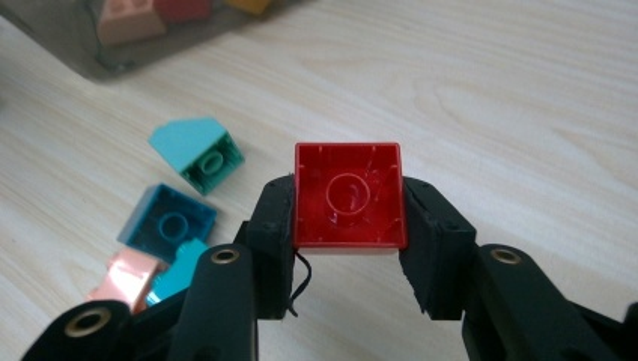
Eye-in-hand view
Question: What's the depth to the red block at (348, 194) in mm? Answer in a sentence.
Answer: I'd say 101 millimetres.

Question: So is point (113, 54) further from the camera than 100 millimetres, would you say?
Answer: Yes

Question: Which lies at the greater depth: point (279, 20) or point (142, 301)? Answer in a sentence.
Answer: Point (279, 20) is the more distant one.

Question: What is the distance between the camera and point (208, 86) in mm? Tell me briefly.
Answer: About 219 millimetres.

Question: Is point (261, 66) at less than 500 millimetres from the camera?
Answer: Yes

